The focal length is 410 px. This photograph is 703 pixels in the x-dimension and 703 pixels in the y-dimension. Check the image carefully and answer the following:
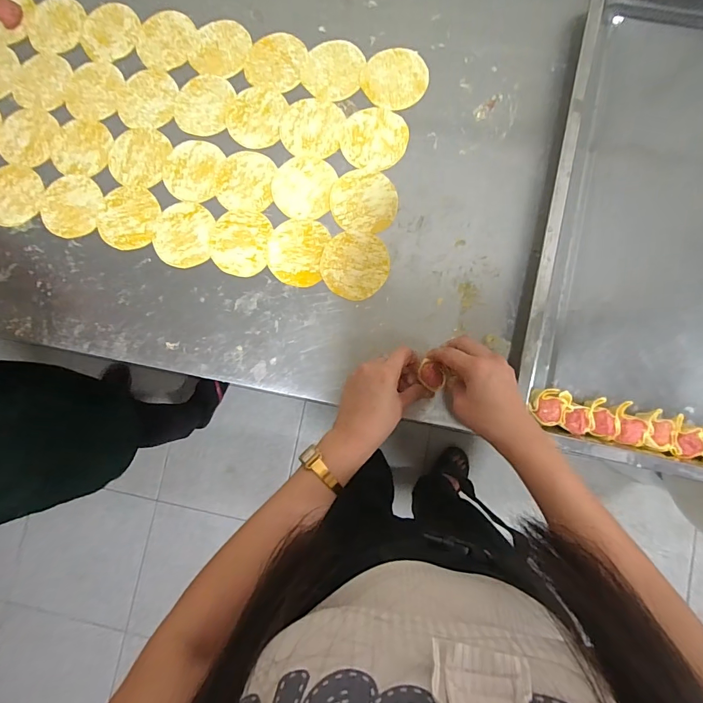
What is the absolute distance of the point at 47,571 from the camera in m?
1.347

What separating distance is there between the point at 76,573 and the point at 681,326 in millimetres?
1778

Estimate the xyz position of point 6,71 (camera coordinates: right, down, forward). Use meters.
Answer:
(-0.455, -0.370, 0.533)

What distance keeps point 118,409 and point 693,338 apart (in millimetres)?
910

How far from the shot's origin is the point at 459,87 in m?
0.507

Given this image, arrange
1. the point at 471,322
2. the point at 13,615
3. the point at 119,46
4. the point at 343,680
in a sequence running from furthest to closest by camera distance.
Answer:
the point at 13,615
the point at 119,46
the point at 471,322
the point at 343,680

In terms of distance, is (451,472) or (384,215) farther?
(451,472)

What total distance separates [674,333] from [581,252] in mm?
145

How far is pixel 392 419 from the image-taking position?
42.5cm

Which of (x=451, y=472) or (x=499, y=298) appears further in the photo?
(x=451, y=472)

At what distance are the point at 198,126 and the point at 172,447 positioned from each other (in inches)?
38.90

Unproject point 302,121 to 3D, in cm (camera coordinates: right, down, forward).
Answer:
(-6.2, -29.5, 51.6)

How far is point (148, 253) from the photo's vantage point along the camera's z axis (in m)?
0.518

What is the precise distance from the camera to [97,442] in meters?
0.742

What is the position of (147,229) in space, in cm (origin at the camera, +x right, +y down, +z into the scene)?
(-25.9, -15.6, 51.8)

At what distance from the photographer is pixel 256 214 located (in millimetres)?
510

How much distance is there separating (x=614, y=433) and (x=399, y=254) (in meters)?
0.306

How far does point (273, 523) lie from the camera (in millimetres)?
365

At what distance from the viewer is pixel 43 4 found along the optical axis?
0.542 metres

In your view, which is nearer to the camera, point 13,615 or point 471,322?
point 471,322

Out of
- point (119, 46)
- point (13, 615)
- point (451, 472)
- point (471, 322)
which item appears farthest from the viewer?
point (13, 615)

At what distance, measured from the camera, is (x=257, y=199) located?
511mm

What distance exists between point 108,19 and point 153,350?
45.1cm
